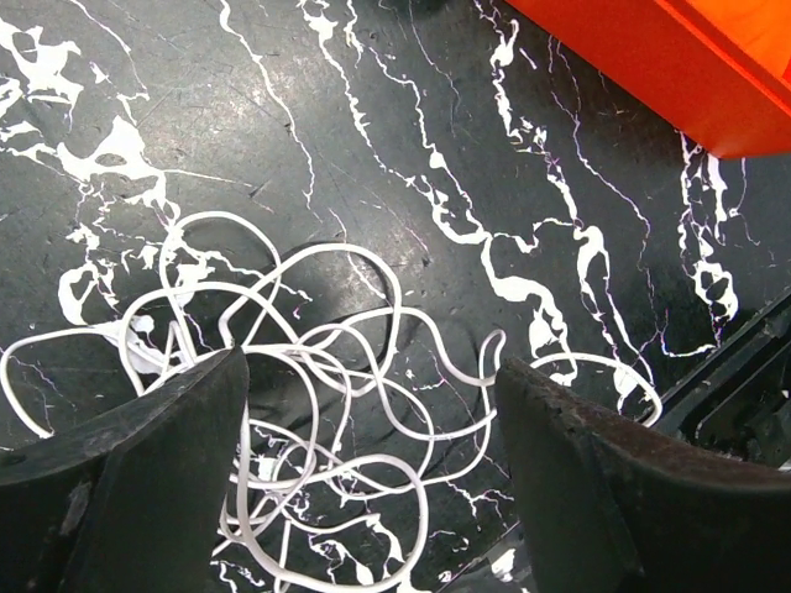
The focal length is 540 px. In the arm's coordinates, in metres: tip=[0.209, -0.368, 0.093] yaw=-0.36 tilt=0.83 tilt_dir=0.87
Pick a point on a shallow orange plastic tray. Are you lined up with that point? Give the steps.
Shallow orange plastic tray: at (749, 111)
Spot straight below the gripper: (305, 326)
Offset right in the picture ≈ 0.188 m
Offset up in the picture ≈ 0.092 m
Picture right, in the arm's axes = (cos(yaw), sin(yaw)) = (cos(-0.36), sin(-0.36)) = (0.936, -0.352)
Picture up, in the arm's axes = (-sin(yaw), cos(yaw)) = (0.352, 0.936)
Move = offset right * picture right + offset up * picture up = 0.188 * (0.936, -0.352) + 0.092 * (0.352, 0.936) = (0.208, 0.020) m
Target = tip + move = (0.209, -0.368) + (0.208, 0.020) = (0.417, -0.348) m
Distance to move = sqrt(0.208^2 + 0.020^2) = 0.209 m
Lined up (within 0.02 m)? 0.209 >= 0.02, so no
